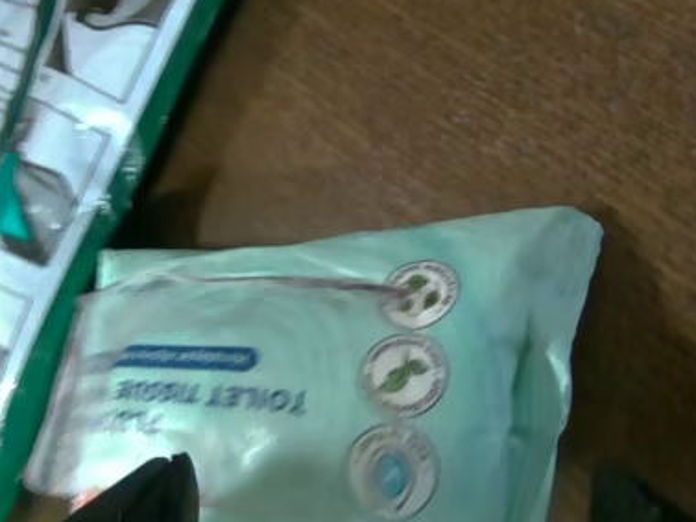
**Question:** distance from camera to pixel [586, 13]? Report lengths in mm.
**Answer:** Approximately 120 millimetres

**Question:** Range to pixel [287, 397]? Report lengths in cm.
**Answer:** Approximately 10.1 centimetres

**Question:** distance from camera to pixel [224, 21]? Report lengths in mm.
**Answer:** Approximately 173 millimetres

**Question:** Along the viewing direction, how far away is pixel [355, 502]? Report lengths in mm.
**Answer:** Approximately 92 millimetres

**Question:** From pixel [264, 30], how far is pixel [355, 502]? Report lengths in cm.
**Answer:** Approximately 12.6 centimetres

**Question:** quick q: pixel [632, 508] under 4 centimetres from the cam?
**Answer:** No

